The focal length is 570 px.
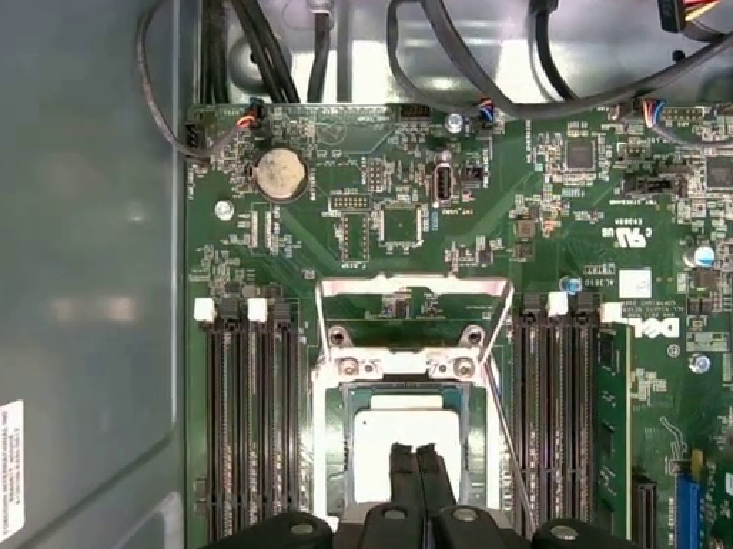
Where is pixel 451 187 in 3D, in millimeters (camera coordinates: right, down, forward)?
(33, -34, 222)

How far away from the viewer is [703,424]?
0.759 ft

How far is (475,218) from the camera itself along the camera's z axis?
234mm

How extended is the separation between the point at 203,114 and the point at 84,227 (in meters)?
0.092

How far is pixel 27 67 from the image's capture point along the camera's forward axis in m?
0.137

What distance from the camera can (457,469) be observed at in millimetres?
226

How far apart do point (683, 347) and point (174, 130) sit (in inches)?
8.95

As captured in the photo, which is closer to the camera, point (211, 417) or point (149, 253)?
point (149, 253)

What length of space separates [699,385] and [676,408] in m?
0.013

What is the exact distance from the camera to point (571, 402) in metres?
0.229

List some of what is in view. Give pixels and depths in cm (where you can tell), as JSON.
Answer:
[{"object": "motherboard socket", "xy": [340, 452], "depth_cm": 23.3}, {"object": "cpu", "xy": [405, 438]}]

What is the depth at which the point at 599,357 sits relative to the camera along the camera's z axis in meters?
0.223

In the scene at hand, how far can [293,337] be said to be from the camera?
234 millimetres

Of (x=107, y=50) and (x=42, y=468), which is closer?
(x=42, y=468)

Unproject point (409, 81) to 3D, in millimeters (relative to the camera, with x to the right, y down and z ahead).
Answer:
(19, -82, 240)

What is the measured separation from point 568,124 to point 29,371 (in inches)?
8.27

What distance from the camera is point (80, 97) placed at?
161mm
